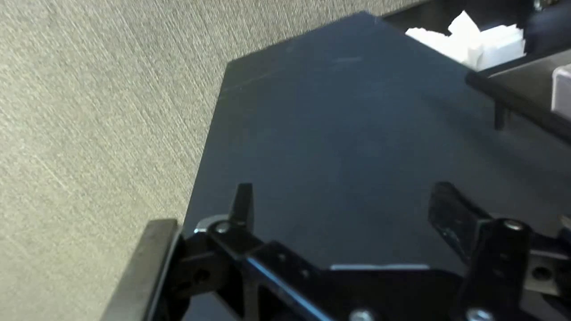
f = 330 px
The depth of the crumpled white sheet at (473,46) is 22.2 in.
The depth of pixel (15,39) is 29.6 in.
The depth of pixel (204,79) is 32.5 in.
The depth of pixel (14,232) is 42.3 in.
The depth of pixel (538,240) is 4.5 in.
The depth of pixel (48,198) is 39.6 in.
